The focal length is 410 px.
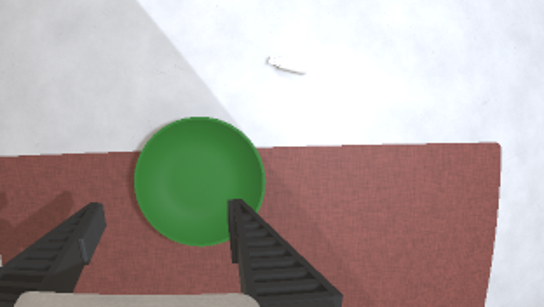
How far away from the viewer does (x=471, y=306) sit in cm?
50.5

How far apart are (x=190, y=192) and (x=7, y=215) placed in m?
0.24

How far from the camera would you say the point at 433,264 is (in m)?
0.49

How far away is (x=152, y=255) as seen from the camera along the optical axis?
444 millimetres

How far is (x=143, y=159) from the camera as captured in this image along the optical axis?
0.41 meters

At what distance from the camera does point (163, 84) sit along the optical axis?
0.43 m

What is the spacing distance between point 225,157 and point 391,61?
22.4 centimetres

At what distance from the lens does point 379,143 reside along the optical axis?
1.528ft

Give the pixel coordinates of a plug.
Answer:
(288, 65)

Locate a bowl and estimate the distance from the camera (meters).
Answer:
[197, 178], 0.439 meters

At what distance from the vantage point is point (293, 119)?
17.76 inches

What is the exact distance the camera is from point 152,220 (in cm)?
41.7

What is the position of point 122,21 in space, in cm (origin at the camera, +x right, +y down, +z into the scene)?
(-16.5, -15.0, 41.8)

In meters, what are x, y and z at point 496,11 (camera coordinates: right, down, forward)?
(0.308, -0.190, 0.473)
